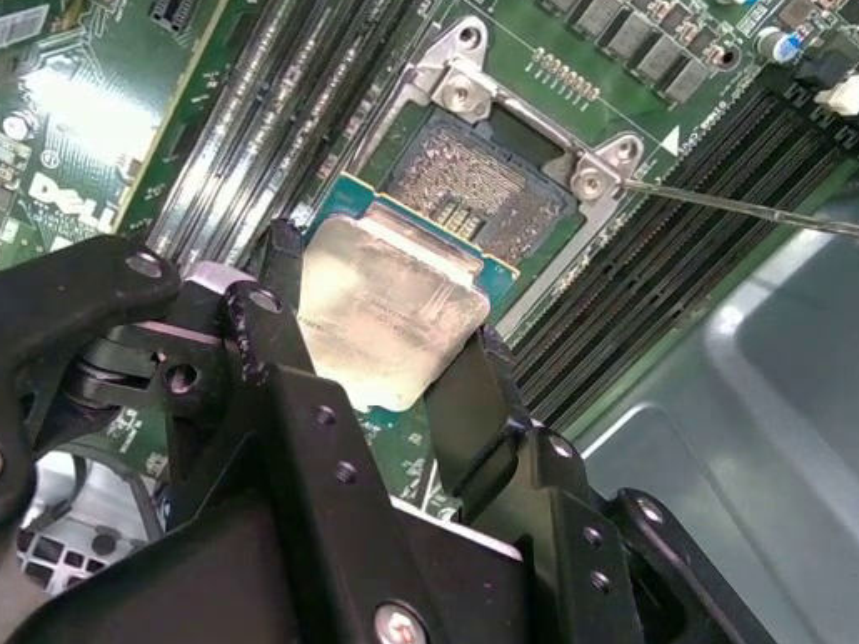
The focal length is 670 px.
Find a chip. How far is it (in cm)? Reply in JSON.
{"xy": [396, 294], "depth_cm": 14.2}
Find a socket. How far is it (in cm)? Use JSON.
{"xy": [496, 169], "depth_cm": 18.6}
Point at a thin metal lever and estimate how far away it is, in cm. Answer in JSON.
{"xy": [736, 207], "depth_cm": 15.0}
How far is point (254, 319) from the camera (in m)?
0.11
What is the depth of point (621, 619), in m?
0.08
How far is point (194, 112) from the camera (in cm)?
16.2
